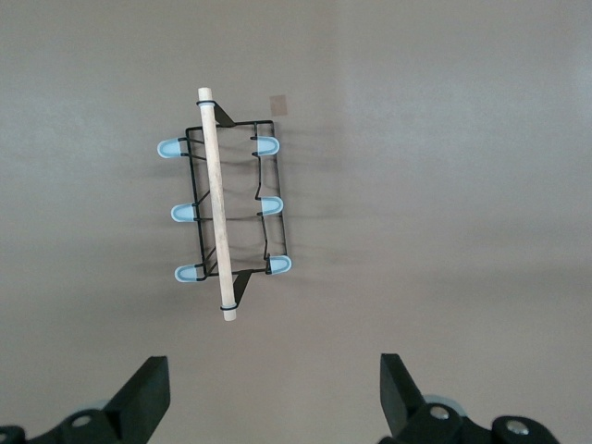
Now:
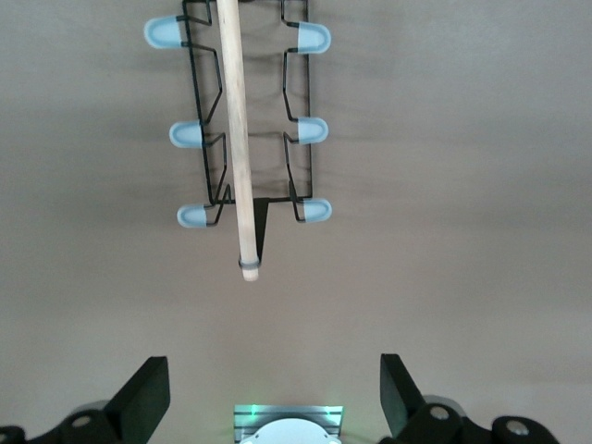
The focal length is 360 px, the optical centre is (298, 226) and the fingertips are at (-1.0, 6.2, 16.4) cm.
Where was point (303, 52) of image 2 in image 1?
[262, 154]
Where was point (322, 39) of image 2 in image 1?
[273, 145]
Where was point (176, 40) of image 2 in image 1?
[177, 152]
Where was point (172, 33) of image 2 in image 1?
[175, 148]
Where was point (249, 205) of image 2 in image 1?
[226, 259]
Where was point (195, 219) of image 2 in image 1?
[188, 276]
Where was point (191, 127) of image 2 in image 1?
[187, 207]
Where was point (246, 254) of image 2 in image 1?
[226, 300]
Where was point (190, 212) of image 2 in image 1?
[184, 270]
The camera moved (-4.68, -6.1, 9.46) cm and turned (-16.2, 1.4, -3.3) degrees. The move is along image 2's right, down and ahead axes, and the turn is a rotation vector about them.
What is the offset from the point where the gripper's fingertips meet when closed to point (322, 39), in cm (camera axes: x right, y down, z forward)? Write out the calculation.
Match in image 1: (273, 145)
Lens distortion: small
Without the rotation = (273, 145) rotated by (16.2, -1.4, 3.3) degrees = (269, 25)
Disparity in x = 269 - 322 = -53 px
Pixels from centre = 269 - 298 = -29 px
Depth = (focal length * move right - pixels from centre * move ahead) / disparity = (360 * (-4.68) - (-29) * 9.46) / (-53) = (-1684.8 - (-274.34)) / (-53) = -1410.46 / (-53) = 26.6 cm
Right of the camera = (x - centre x) * depth / focal length = (322 - 298) * 26.6 / 360 = 1.8 cm
Down from the camera = (y - centre y) * depth / focal length = (39 - 226) * 26.6 / 360 = -13.8 cm
From the fingertips = (right, down, depth) - fingertips = (1.8, -13.8, 26.6) - (-1.0, 6.2, 16.4) = (2.8, -20.0, 10.2) cm
Between the fingers? no
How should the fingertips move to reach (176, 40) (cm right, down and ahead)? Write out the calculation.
Match in image 1: (177, 152)
Lens distortion: small
Without the rotation = (177, 152) rotated by (16.2, -1.4, 3.3) degrees = (161, 26)
Disparity in x = 161 - 176 = -15 px
Pixels from centre = 161 - 298 = -137 px
Depth = (focal length * move right - pixels from centre * move ahead) / disparity = (360 * (-4.68) - (-137) * 9.46) / (-15) = (-1684.8 - (-1296.02)) / (-15) = -388.78 / (-15) = 25.9 cm
Right of the camera ≈ -8.9 cm
Down from the camera ≈ -13.5 cm
From the fingertips = (right, down, depth) - fingertips = (-8.9, -13.5, 25.9) - (-1.0, 6.2, 16.4) = (-7.9, -19.7, 9.5) cm
Between the fingers? no
